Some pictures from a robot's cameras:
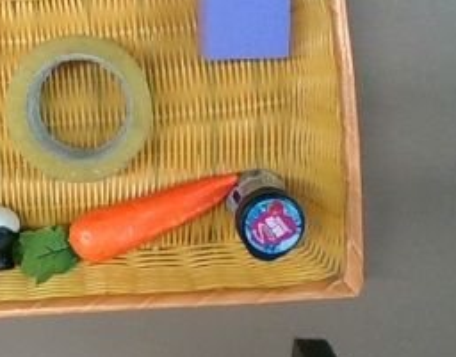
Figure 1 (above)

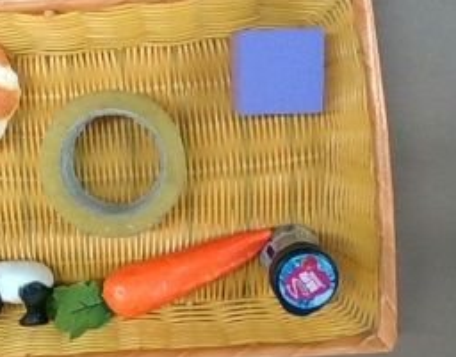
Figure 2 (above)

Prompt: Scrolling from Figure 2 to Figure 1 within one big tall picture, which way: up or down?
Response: down

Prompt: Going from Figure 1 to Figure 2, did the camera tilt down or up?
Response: up

